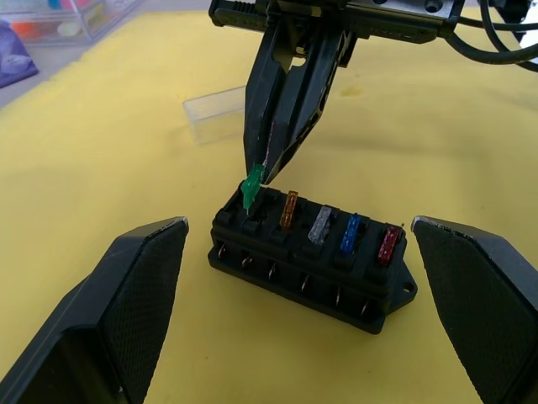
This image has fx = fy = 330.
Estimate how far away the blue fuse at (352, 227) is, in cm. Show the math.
Real span ≈ 2.0 cm
Edges: (344, 253), (357, 213)
Span in the image = sqrt((357 - 344)^2 + (253 - 213)^2) = 42 px
Depth = focal length * real span / span in the image = 330 * 2.0 / 42 = 15.7 cm
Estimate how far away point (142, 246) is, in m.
0.074
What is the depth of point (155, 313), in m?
0.077
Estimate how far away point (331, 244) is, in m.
0.156
